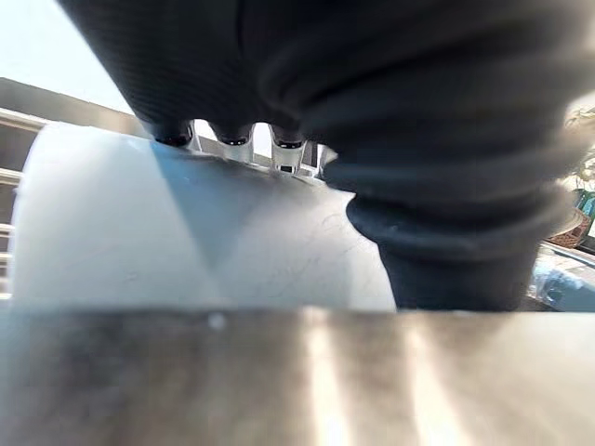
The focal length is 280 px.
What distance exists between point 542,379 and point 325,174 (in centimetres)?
6.7

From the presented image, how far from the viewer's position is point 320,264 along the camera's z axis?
3.42 inches

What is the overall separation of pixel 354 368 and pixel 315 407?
0.013m

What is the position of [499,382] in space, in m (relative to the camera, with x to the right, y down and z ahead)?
(0.051, 0.039, 0.073)

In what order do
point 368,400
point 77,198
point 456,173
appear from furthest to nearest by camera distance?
point 77,198 > point 368,400 > point 456,173

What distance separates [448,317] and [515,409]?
0.027 metres

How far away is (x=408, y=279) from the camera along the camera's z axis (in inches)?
2.52

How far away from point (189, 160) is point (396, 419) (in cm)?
10.9

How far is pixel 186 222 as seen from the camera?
0.098 meters

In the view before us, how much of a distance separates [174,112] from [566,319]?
4.87 inches

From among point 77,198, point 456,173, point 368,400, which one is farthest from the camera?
point 77,198

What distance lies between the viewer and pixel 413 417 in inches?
2.68

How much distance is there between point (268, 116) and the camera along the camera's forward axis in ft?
0.274

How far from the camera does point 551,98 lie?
41 millimetres

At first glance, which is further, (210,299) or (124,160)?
(124,160)

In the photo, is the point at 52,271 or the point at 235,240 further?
the point at 235,240

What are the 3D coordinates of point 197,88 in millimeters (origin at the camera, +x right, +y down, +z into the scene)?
(-28, -37, 73)

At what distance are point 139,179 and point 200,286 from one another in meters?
0.047

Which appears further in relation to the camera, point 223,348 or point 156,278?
point 156,278

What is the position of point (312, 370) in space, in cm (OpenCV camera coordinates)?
(0.2, 3.1, 6.4)

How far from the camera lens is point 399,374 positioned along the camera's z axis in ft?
0.237

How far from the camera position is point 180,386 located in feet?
0.199

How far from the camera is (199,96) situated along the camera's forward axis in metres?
0.076
